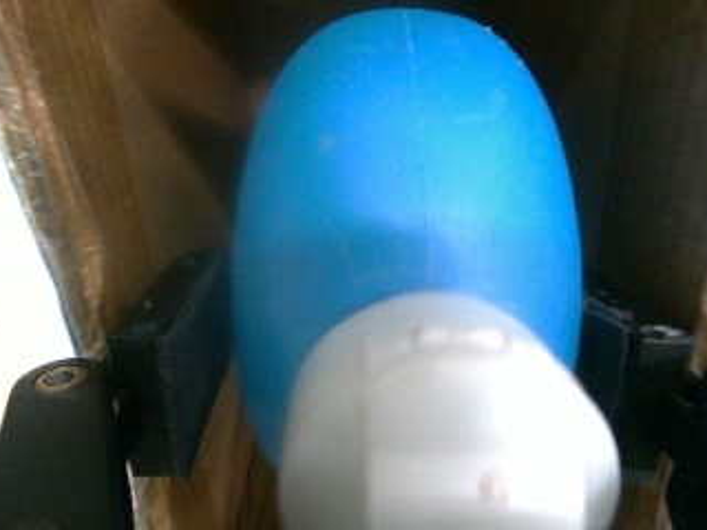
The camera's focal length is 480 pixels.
Along the camera's viewing axis, the blue bottle at <412, 186> is 2.7 in out.
The estimated depth of point <317, 266> from the camera is 2.7 in.
In the real scene, the blue bottle at <412, 186> and point <683, 111> are separated by 1.8 in, point to point.
